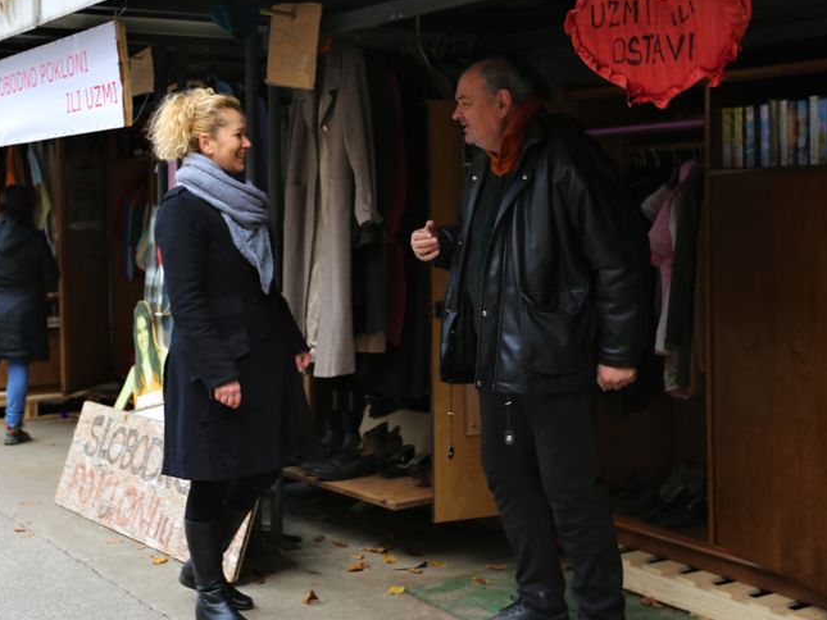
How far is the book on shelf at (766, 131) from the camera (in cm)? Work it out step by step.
Endpoints: (767, 103), (767, 167)
Actual span ≈ 24.2 cm
Apparent span = 167 − 103 = 64 px
Focal length ≈ 1180 px
Distance = focal length × actual span ÷ apparent span = 1180 × 24.2 ÷ 64 = 446.2 cm
